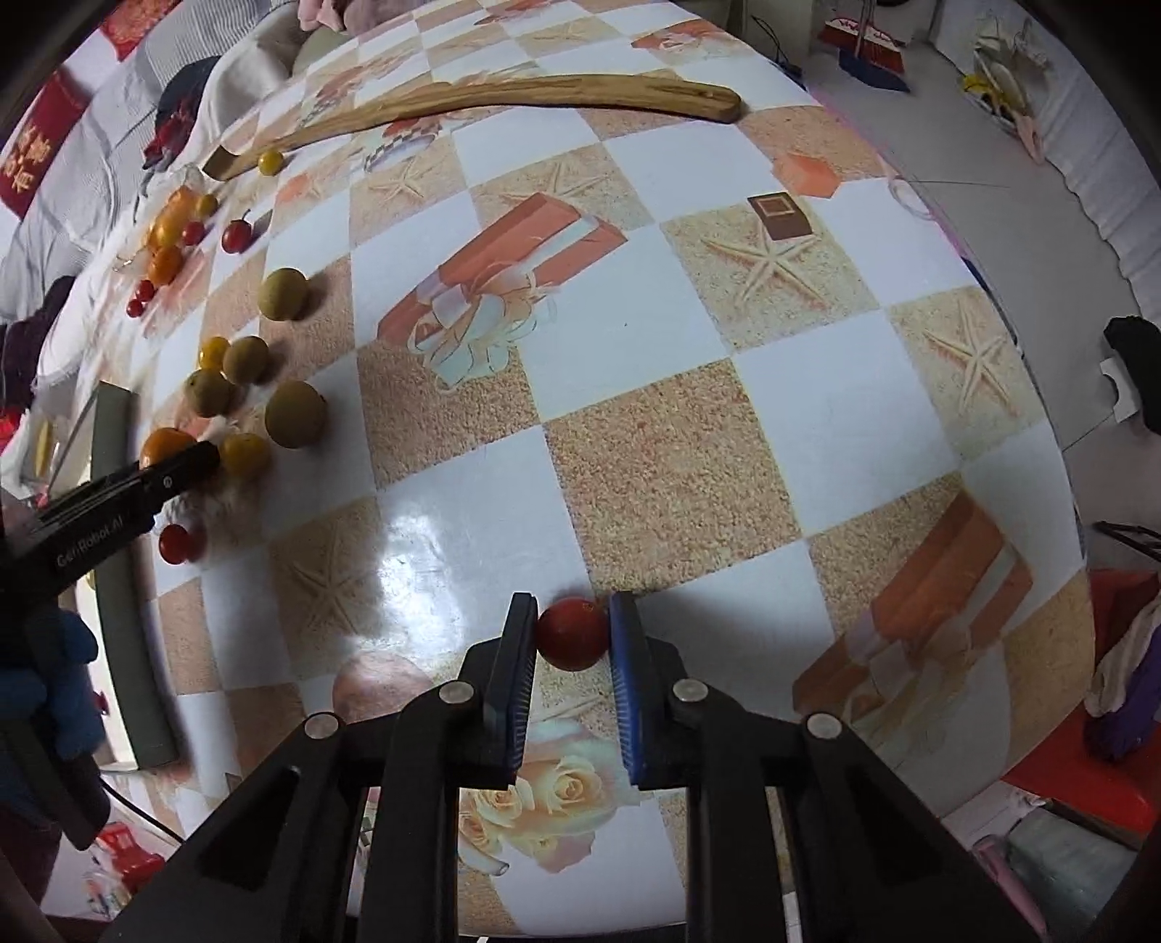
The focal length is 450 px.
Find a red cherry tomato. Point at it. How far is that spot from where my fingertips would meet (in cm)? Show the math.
Where the fingertips would meet: at (573, 617), depth ≈ 12.9 cm
Red cherry tomato: at (572, 633), depth ≈ 11.3 cm
Forward = object depth - fingertip depth = 11.3 - 12.9 = -1.6 cm
Right of the fingertips ≈ 0.0 cm
Down from the fingertips ≈ 0.0 cm
Straight-line distance = sqrt(forward^2 + right^2 + down^2) = sqrt((-1.6)^2 + 0.0^2 + 0.0^2) = 1.6 cm
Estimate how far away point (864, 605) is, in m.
0.11
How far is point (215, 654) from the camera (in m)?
0.16
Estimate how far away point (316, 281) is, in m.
0.18
